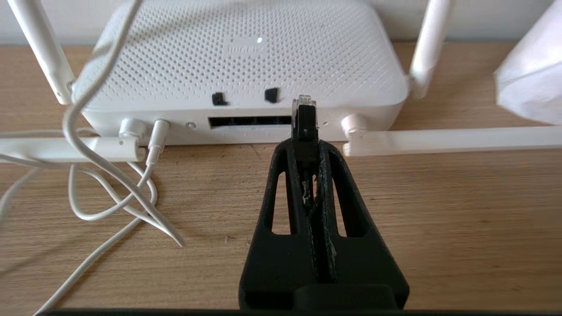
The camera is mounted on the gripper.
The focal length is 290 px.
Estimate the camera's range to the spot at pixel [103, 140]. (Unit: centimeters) Around 15.0 centimeters.
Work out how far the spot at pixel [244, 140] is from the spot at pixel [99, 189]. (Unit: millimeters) Straight line: 87 millimeters.
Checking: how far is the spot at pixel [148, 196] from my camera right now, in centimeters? I'd say 15.9 centimeters.
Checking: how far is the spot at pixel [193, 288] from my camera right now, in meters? That's 0.133 meters.
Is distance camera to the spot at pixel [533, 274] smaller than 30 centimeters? Yes
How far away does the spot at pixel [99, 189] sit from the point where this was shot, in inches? Maybe 6.3 inches.
